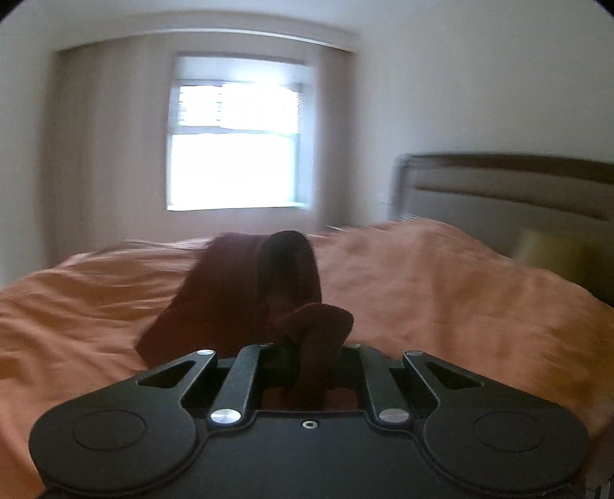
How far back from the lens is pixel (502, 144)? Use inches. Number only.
48.0
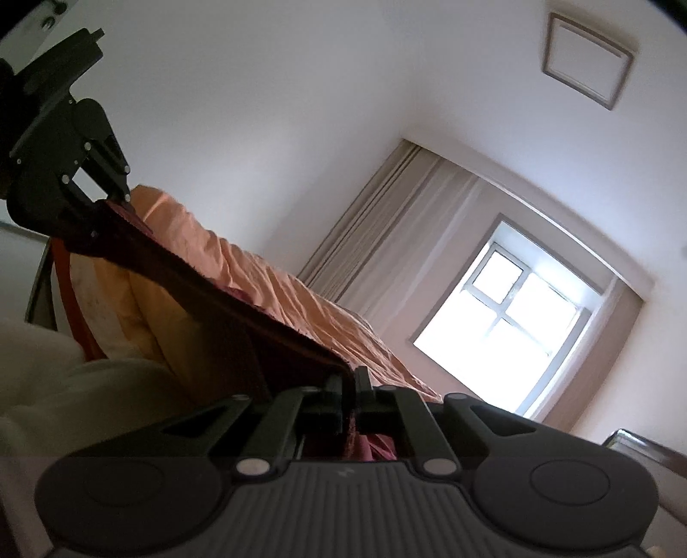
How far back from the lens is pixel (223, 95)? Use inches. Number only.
60.4
